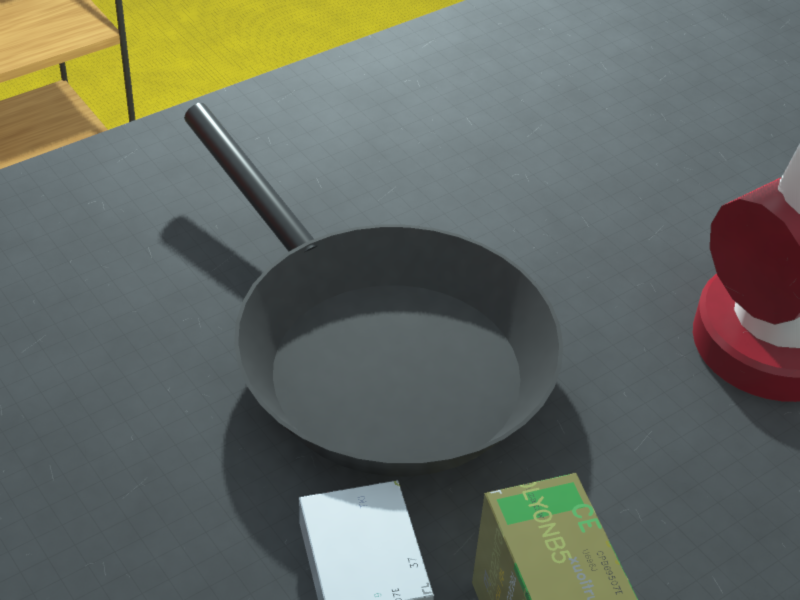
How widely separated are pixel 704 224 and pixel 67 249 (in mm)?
533

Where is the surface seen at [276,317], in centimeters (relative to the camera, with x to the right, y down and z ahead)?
(-9.4, 1.3, 106.5)

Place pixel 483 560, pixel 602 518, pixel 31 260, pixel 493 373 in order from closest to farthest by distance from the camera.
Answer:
pixel 483 560, pixel 602 518, pixel 493 373, pixel 31 260

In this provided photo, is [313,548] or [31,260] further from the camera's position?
[31,260]

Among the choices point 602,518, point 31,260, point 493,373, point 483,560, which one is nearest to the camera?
point 483,560

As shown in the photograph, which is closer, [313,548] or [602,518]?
[313,548]

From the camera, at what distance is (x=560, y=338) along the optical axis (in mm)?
1024

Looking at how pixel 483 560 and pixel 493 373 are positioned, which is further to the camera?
pixel 493 373

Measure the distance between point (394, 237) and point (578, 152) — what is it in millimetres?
235

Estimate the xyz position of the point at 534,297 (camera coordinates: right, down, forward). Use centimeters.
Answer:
(10.2, -0.2, 106.1)

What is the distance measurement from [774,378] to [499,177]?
31.6 centimetres

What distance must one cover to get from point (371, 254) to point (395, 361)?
0.098m

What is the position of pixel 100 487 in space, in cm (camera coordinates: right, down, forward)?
(-20.7, 13.0, 96.6)

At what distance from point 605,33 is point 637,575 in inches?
25.18

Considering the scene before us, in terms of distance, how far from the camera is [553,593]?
0.805 m

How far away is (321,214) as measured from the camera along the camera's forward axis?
3.862 feet

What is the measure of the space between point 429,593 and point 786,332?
1.134 feet

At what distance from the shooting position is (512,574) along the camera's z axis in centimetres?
82.8

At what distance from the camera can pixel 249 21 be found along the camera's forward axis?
9.754 ft

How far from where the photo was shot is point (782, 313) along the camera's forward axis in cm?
98.8

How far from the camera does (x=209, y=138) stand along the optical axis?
3.736 ft

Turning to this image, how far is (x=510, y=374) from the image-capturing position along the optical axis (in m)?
1.052

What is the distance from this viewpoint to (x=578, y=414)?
1032 mm
